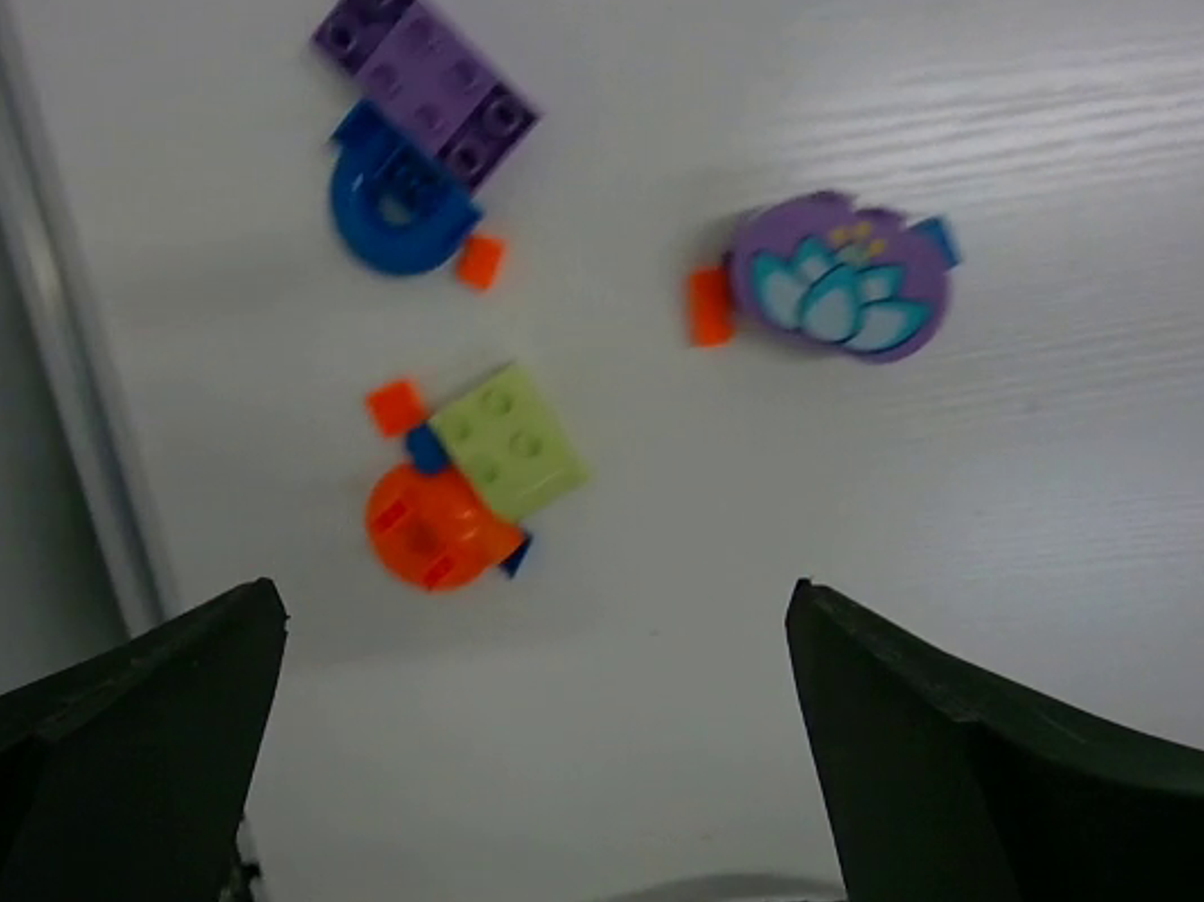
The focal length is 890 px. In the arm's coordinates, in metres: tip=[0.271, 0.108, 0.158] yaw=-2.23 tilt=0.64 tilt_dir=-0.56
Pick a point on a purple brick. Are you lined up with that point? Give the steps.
Purple brick: pixel (425, 75)
Going straight down, the gripper lands at: (584, 442)
Offset right in the image ≈ -0.044 m
Offset up in the image ≈ 0.110 m
Image right, in the arm's axes = (cos(yaw), sin(yaw)) = (cos(-2.23), sin(-2.23)) = (-0.612, -0.790)
Image up, in the arm's axes = (-sin(yaw), cos(yaw)) = (0.790, -0.612)
Move = offset right * image right + offset up * image up = -0.044 * (-0.612, -0.790) + 0.110 * (0.790, -0.612) = (0.114, -0.033) m
Goal = tip + move = (0.271, 0.108) + (0.114, -0.033) = (0.385, 0.075) m
Distance to move = sqrt(0.114^2 + (-0.033)^2) = 0.119 m
Lined up (within 0.02 m)? 0.119 >= 0.02, so no
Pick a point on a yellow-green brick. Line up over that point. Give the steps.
Yellow-green brick: pixel (515, 434)
Going straight down, the gripper lands at: (584, 442)
Offset right in the image ≈ -0.021 m
Offset up in the image ≈ 0.007 m
Image right, in the arm's axes = (cos(yaw), sin(yaw)) = (cos(-2.23), sin(-2.23)) = (-0.612, -0.790)
Image up, in the arm's axes = (-sin(yaw), cos(yaw)) = (0.790, -0.612)
Move = offset right * image right + offset up * image up = -0.021 * (-0.612, -0.790) + 0.007 * (0.790, -0.612) = (0.018, 0.012) m
Goal = tip + move = (0.271, 0.108) + (0.018, 0.012) = (0.289, 0.120) m
Distance to move = sqrt(0.018^2 + 0.012^2) = 0.022 m
Lined up before moving (within 0.02 m)? 0.022 >= 0.02, so no
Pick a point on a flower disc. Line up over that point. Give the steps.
Flower disc: pixel (835, 278)
Going straight down, the gripper lands at: (584, 442)
Offset right in the image ≈ 0.072 m
Offset up in the image ≈ 0.054 m
Image right, in the arm's axes = (cos(yaw), sin(yaw)) = (cos(-2.23), sin(-2.23)) = (-0.612, -0.790)
Image up, in the arm's axes = (-sin(yaw), cos(yaw)) = (0.790, -0.612)
Move = offset right * image right + offset up * image up = 0.072 * (-0.612, -0.790) + 0.054 * (0.790, -0.612) = (-0.001, -0.090) m
Goal = tip + move = (0.271, 0.108) + (-0.001, -0.090) = (0.270, 0.018) m
Distance to move = sqrt((-0.001)^2 + (-0.090)^2) = 0.090 m
Lined up before moving (within 0.02 m)? 0.090 >= 0.02, so no
